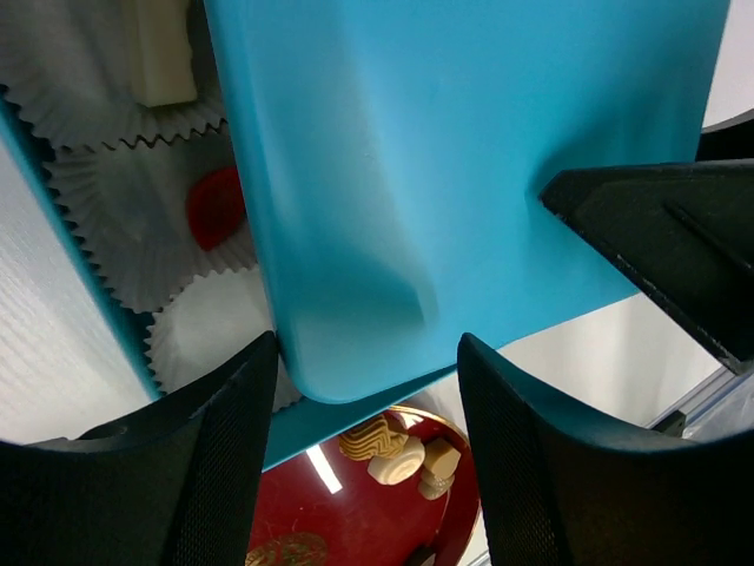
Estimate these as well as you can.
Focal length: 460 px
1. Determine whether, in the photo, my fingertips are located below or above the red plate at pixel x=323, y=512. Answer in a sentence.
The fingertips appear above the red plate at pixel x=323, y=512 in the photo.
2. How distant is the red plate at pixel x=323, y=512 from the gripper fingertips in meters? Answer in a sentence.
It measures 0.200 meters.
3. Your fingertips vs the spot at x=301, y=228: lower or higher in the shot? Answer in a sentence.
In the shot, the fingertips appear lower than the spot at x=301, y=228.
